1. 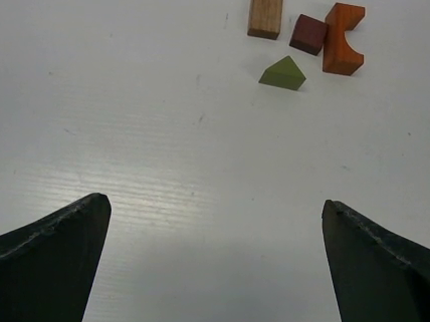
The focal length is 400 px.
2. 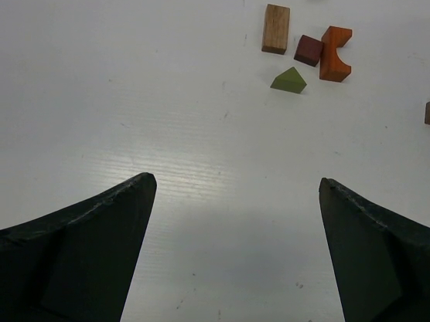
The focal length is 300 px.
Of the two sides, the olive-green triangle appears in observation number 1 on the right.
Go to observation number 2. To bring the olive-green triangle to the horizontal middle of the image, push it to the left.
